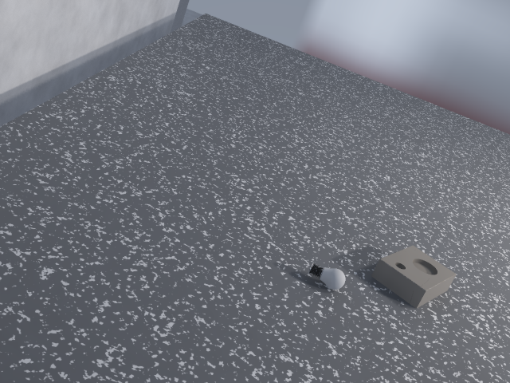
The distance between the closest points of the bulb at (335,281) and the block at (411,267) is 5.6 cm.
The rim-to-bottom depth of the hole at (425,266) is 0.5 cm.
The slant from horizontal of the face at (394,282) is 90°.
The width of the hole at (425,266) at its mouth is 2.7 cm.
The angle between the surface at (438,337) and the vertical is 90°.
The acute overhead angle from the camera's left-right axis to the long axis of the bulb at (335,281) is 16°.
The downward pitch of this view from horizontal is 24°.
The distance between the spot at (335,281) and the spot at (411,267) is 10.2 cm.
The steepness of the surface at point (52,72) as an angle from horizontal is 90°.
